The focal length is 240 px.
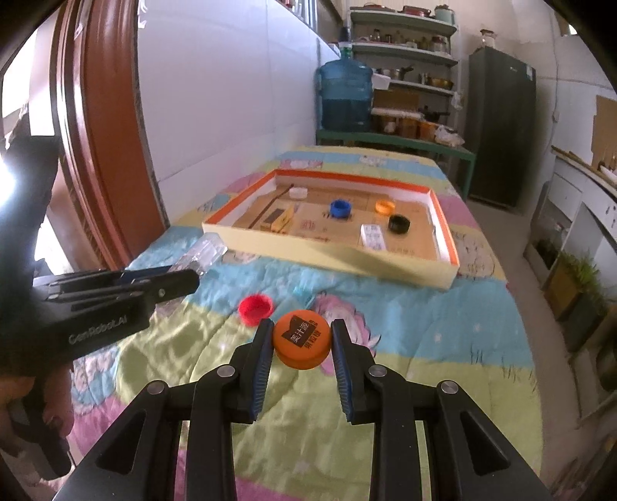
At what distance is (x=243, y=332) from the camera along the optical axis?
7.67 inches

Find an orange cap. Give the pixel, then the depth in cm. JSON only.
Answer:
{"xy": [301, 344], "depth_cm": 10.5}

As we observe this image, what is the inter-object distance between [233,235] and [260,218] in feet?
0.270

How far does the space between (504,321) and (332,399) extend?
198 mm

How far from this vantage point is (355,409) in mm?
60

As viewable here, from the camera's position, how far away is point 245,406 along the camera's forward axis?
6.1 centimetres

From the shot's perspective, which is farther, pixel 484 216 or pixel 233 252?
pixel 484 216

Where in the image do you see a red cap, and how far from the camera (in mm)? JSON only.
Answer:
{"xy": [254, 308], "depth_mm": 207}

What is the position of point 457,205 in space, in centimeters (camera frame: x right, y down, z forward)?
(30.1, -11.5, 39.1)

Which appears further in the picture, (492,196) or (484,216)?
(492,196)

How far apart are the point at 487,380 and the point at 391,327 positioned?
10.4cm

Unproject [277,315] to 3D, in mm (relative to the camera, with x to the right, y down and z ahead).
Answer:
(-22, 43, 195)

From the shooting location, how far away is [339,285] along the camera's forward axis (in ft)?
0.762

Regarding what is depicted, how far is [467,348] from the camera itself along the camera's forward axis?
166 mm

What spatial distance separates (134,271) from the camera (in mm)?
146

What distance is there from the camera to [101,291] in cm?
9.0

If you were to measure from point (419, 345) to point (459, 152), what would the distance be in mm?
1118

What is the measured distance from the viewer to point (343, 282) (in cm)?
23.4
